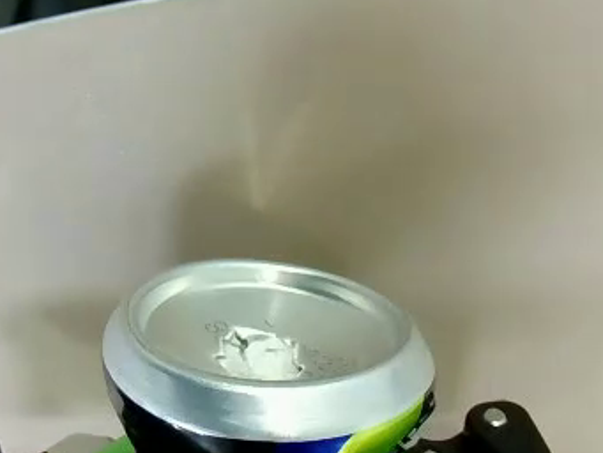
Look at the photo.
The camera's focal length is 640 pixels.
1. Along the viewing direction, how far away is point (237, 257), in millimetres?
128 millimetres
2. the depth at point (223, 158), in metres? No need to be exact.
0.12 metres
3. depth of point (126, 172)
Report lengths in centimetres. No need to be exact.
12 centimetres
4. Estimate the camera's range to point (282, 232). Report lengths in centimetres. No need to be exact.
13 centimetres
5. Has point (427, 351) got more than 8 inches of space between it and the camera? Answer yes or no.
no
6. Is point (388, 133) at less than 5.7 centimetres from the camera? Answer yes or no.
no
